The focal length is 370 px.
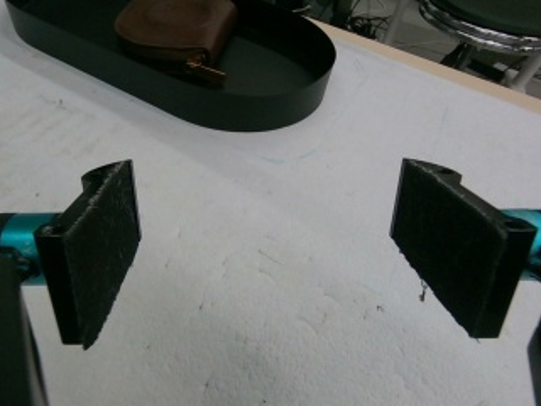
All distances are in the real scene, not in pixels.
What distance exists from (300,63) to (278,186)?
0.153 m

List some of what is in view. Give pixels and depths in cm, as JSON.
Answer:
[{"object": "tray", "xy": [276, 107], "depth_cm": 24.7}, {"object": "pouch", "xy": [173, 29], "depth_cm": 27.3}, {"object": "small brass-coloured fitting", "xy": [205, 70], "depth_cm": 27.3}]

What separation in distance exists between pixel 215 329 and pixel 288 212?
8.0 cm

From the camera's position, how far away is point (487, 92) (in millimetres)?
352

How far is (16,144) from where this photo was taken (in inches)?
8.27

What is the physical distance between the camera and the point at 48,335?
14.4cm

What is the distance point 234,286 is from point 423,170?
0.343 ft

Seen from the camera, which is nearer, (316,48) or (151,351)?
(151,351)

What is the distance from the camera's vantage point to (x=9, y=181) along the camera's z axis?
0.627 feet

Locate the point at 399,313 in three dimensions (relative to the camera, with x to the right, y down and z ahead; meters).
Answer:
(0.061, 0.053, 0.180)

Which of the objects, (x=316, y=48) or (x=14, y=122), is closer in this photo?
(x=14, y=122)

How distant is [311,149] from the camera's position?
253 mm

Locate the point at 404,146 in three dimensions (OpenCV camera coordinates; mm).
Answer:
(95, -41, 273)

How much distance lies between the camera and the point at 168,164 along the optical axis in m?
0.221

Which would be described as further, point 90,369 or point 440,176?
point 90,369

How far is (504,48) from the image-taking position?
84.8cm

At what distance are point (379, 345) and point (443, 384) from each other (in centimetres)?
2.9

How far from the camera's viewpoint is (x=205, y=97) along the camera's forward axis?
0.771 ft
